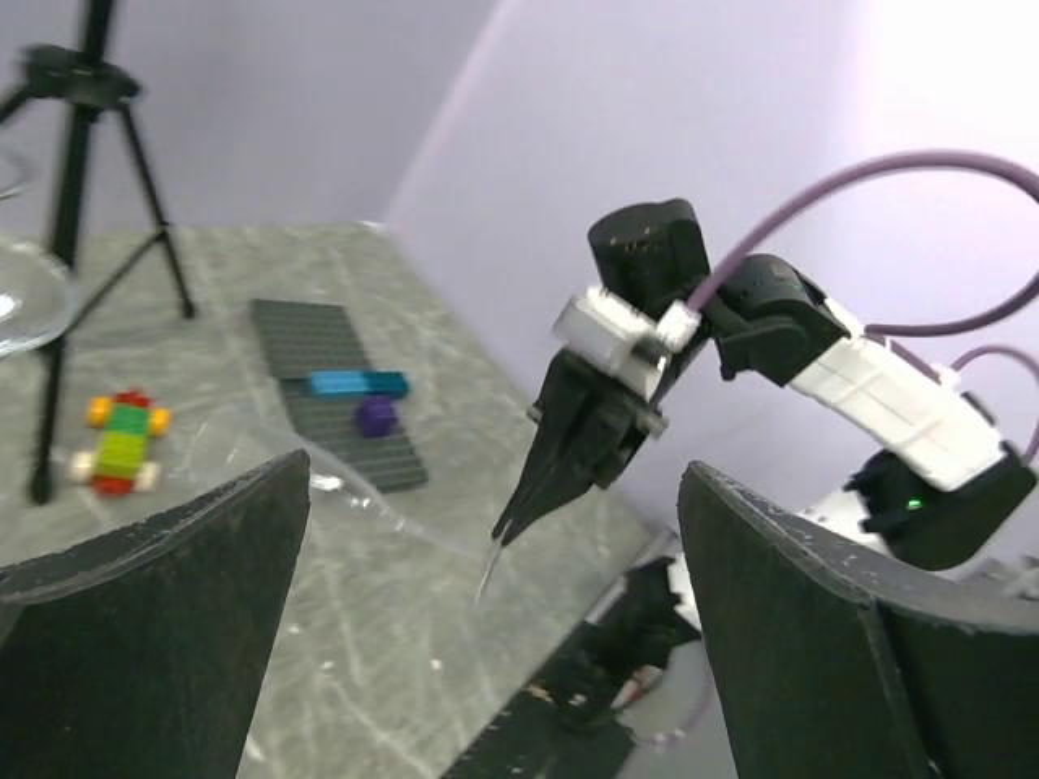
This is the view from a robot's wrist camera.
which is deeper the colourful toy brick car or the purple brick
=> purple brick
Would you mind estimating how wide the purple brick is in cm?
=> 4.6
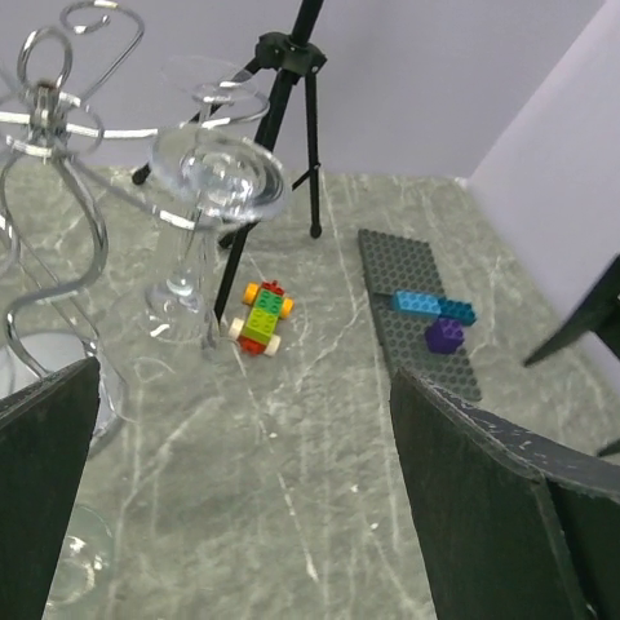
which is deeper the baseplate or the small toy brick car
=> baseplate
